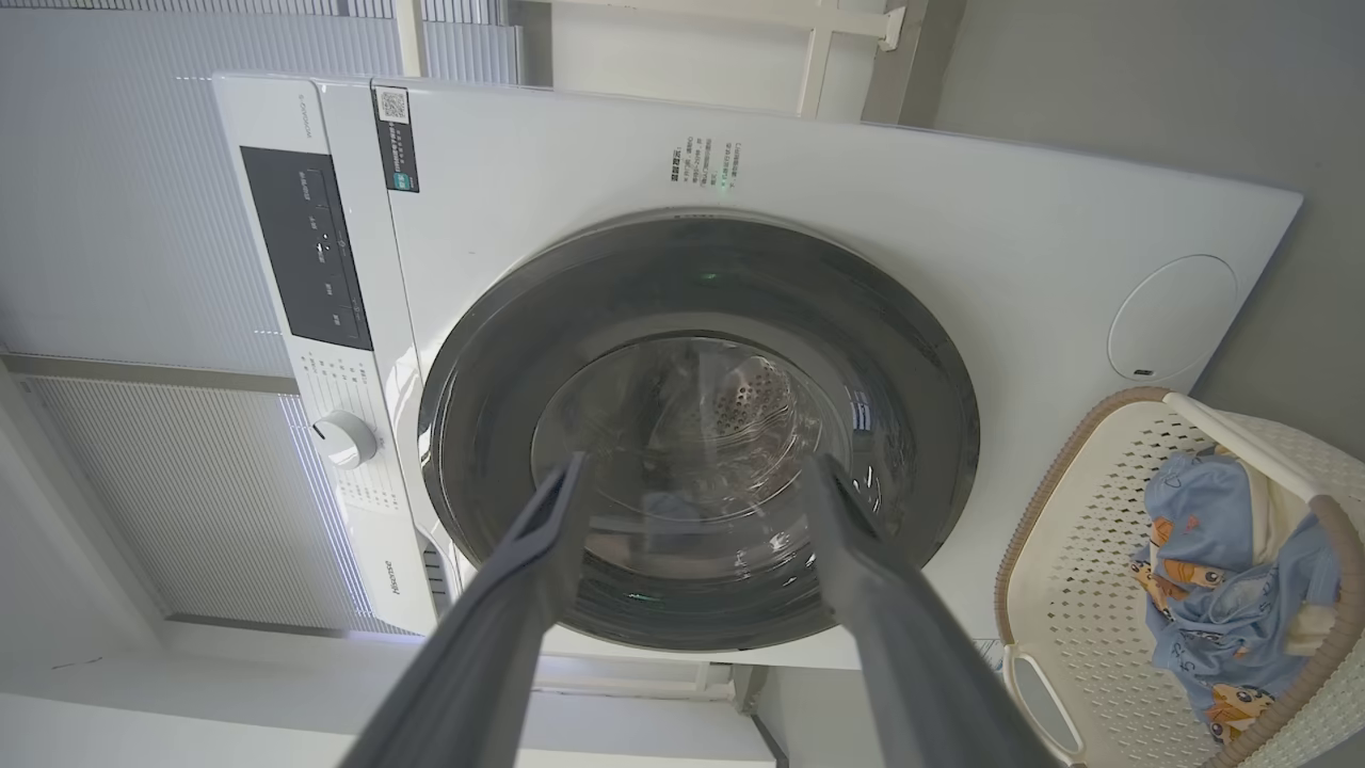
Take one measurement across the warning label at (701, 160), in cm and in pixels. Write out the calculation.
Real span ≈ 4.3 cm
Edges: (672, 157), (739, 166)
Span in pixels = sqrt((739 - 672)^2 + (166 - 157)^2) = 68 px
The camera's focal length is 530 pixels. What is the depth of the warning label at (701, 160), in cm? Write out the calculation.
Depth = focal length * real span / span in pixels = 530 * 4.3 / 68 = 33.5 cm
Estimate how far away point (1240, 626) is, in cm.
31.1
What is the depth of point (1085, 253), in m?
0.358
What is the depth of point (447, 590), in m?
0.523
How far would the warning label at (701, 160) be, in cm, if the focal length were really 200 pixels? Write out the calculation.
Depth = focal length * real span / span in pixels = 200 * 4.3 / 68 = 12.6 cm
